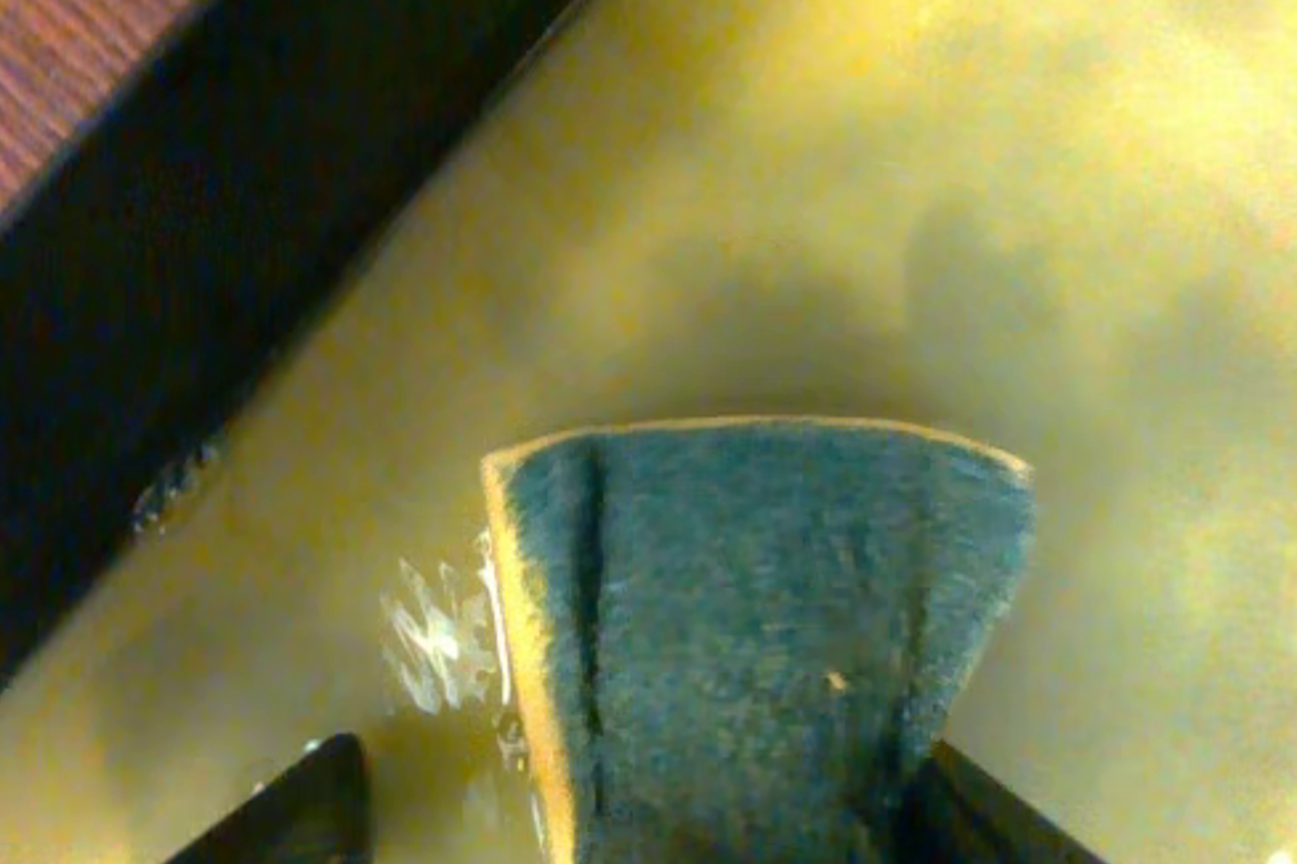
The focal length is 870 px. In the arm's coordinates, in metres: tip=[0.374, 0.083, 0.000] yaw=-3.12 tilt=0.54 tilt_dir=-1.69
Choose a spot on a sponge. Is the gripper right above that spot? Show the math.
Sponge: at (758, 564)
Where the gripper would land: (626, 778)
Offset right in the image ≈ 0.012 m
Offset up in the image ≈ 0.025 m
Image right, in the arm's axes = (cos(yaw), sin(yaw)) = (cos(-3.12), sin(-3.12)) = (-1.000, -0.022)
Image up, in the arm's axes = (-sin(yaw), cos(yaw)) = (0.022, -1.000)
Move = offset right · image right + offset up · image up = 0.012 · (-1.000, -0.022) + 0.025 · (0.022, -1.000) = (-0.011, -0.025) m
Goal = tip + move = (0.374, 0.083) + (-0.011, -0.025) = (0.363, 0.058) m
Distance to move = √((-0.011)² + (-0.025)²) = 0.027 m
Lined up (within 0.02 m)? 0.027 ≥ 0.02, so no
